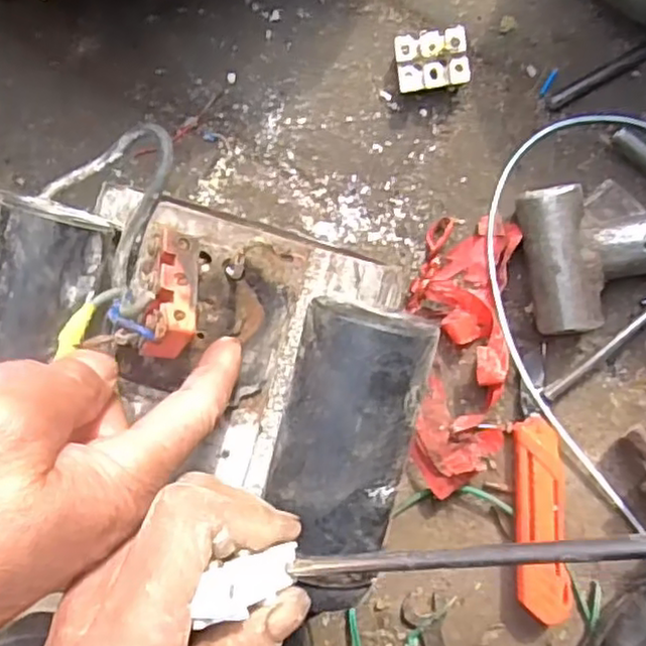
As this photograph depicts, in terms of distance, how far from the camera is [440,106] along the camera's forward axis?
1.479 ft

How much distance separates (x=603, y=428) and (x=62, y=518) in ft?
1.23

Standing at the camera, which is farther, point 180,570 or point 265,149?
point 265,149

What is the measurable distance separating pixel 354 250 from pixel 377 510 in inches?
8.98

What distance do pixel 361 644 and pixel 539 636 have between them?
5.00 inches

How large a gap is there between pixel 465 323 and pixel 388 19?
0.20 metres

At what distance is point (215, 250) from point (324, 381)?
8.1cm

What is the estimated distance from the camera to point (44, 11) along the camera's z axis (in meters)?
0.46

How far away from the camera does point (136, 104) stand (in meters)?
0.46

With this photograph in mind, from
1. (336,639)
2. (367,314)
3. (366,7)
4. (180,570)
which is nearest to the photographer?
(180,570)

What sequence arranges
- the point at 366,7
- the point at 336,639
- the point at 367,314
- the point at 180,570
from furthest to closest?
the point at 336,639, the point at 366,7, the point at 367,314, the point at 180,570

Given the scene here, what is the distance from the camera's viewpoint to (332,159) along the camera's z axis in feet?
1.50

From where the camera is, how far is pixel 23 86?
46.8cm

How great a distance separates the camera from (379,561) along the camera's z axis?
0.21 meters

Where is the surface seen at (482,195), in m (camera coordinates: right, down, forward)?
(0.105, -0.085, 0.451)

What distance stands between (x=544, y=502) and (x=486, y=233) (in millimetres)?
182

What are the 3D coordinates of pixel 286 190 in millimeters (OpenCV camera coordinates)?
(-25, -90, 463)

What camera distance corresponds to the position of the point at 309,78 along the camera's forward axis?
1.491 feet

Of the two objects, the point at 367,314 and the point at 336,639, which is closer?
the point at 367,314

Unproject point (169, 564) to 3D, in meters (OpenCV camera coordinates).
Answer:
(-0.045, 0.071, 0.202)

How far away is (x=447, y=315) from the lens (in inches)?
17.91

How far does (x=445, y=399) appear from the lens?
1.543 ft
